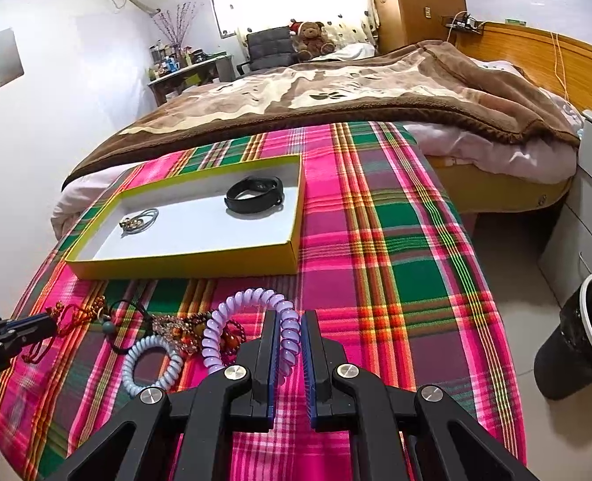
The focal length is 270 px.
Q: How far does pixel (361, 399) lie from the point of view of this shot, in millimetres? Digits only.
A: 64
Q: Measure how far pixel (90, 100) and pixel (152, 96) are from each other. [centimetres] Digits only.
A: 82.2
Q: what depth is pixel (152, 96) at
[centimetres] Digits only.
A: 207.2
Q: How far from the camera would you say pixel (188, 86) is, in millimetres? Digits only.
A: 2211
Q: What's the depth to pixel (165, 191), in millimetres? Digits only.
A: 340
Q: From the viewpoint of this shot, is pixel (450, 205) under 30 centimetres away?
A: yes
